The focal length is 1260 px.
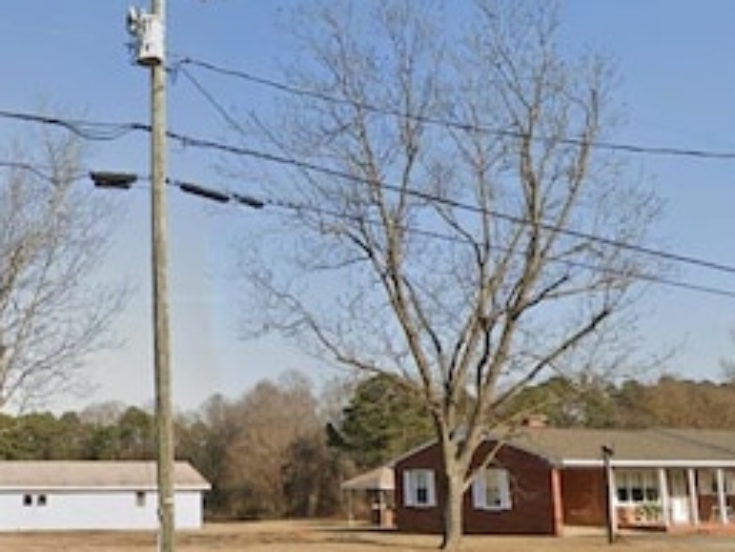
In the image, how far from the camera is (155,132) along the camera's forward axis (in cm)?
1191

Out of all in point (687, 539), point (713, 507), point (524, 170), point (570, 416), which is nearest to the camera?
point (524, 170)

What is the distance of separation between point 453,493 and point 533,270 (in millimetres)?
5245

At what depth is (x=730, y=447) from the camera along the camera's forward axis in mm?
42756

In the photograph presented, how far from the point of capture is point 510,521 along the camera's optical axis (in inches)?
1500

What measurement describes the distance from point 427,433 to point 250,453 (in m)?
11.8

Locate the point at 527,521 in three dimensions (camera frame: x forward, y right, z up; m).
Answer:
(37.42, 4.56, -7.11)

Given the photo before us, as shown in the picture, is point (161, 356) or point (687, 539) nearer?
point (161, 356)

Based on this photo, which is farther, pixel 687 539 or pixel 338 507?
pixel 338 507

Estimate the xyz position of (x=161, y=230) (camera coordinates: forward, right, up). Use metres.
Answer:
(11.64, -1.92, 0.43)

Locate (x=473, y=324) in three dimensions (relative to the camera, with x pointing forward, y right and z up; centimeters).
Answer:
(2867, 231, -108)

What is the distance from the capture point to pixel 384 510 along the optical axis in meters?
49.9

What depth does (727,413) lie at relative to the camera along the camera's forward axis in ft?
209

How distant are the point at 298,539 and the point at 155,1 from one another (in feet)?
78.8

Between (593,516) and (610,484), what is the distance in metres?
5.45

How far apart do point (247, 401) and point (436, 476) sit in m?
32.8

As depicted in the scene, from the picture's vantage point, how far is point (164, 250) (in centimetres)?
1162

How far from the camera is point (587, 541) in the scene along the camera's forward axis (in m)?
32.2

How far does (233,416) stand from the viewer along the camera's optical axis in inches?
2849

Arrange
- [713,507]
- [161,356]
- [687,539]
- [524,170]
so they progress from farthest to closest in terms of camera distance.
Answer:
[713,507] → [687,539] → [524,170] → [161,356]

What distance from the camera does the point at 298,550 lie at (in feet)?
90.1

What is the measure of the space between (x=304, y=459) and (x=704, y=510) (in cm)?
3099

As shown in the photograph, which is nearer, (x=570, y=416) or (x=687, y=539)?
(x=687, y=539)
